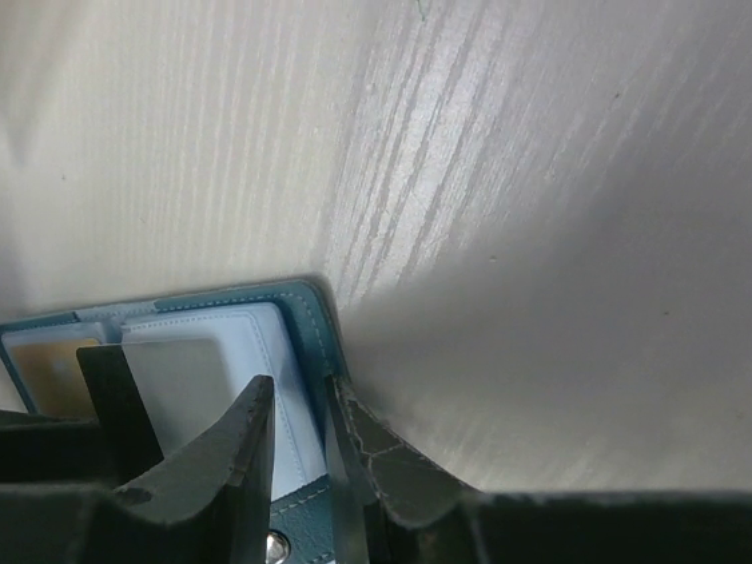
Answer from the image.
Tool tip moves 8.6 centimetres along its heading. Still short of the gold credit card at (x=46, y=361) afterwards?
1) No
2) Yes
1) No
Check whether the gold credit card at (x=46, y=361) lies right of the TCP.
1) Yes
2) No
2) No
